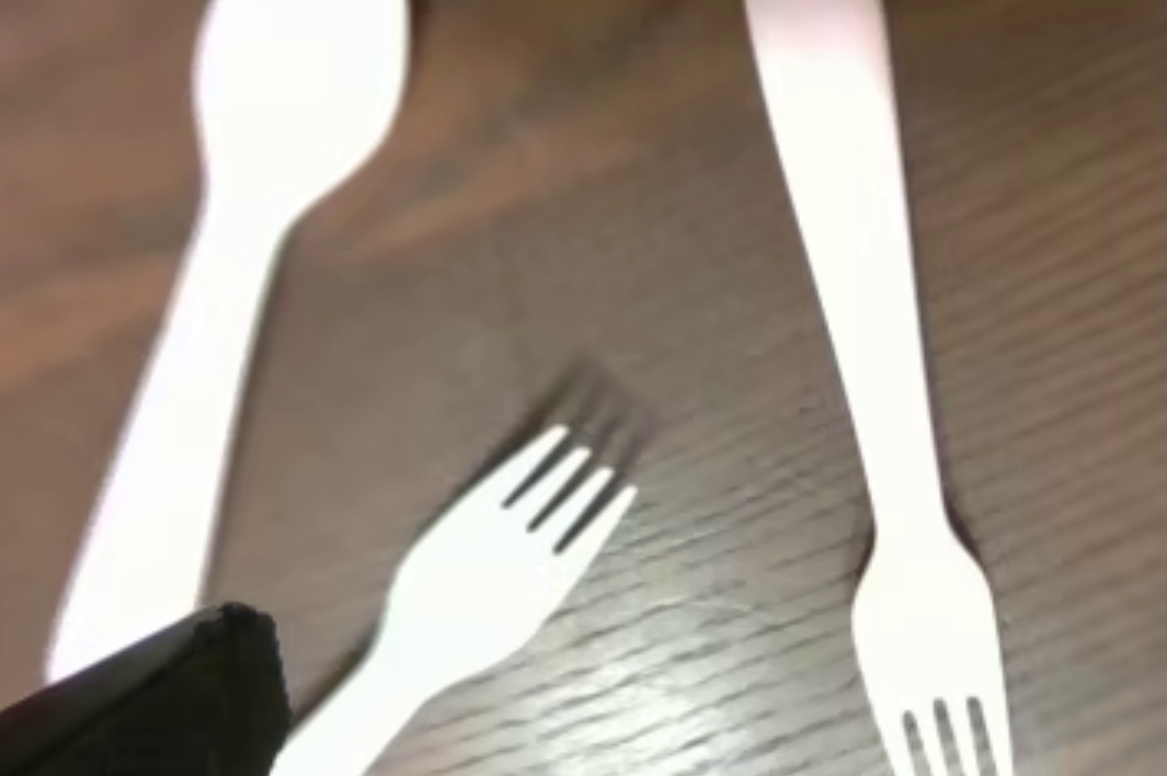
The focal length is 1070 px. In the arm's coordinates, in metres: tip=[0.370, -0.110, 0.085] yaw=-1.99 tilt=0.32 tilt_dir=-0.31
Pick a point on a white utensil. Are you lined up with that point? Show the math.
White utensil: pixel (304, 37)
Spot straight below the gripper: (758, 446)
Offset right in the picture ≈ -0.079 m
Offset up in the picture ≈ 0.072 m
Picture right, in the arm's axes = (cos(yaw), sin(yaw)) = (cos(-1.99), sin(-1.99)) = (-0.407, -0.913)
Picture up, in the arm's axes = (-sin(yaw), cos(yaw)) = (0.913, -0.407)
Move = offset right × picture right + offset up × picture up = -0.079 × (-0.407, -0.913) + 0.072 × (0.913, -0.407) = (0.098, 0.043) m
New position = tip + move = (0.370, -0.110) + (0.098, 0.043) = (0.468, -0.067) m
Distance to move = √(0.098² + 0.043²) = 0.107 m
Lined up (within 0.02 m)? 0.107 ≥ 0.02, so no
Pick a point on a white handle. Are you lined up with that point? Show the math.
White handle: pixel (816, 8)
Spot straight below the gripper: (758, 446)
Offset right in the picture ≈ 0.010 m
Offset up in the picture ≈ 0.077 m
Picture right, in the arm's axes = (cos(yaw), sin(yaw)) = (cos(-1.99), sin(-1.99)) = (-0.407, -0.913)
Picture up, in the arm's axes = (-sin(yaw), cos(yaw)) = (0.913, -0.407)
Move = offset right × picture right + offset up × picture up = 0.010 × (-0.407, -0.913) + 0.077 × (0.913, -0.407) = (0.066, -0.040) m
New position = tip + move = (0.370, -0.110) + (0.066, -0.040) = (0.436, -0.150) m
Distance to move = √(0.066² + (-0.040)²) = 0.077 m
Lined up (within 0.02 m)? 0.077 ≥ 0.02, so no
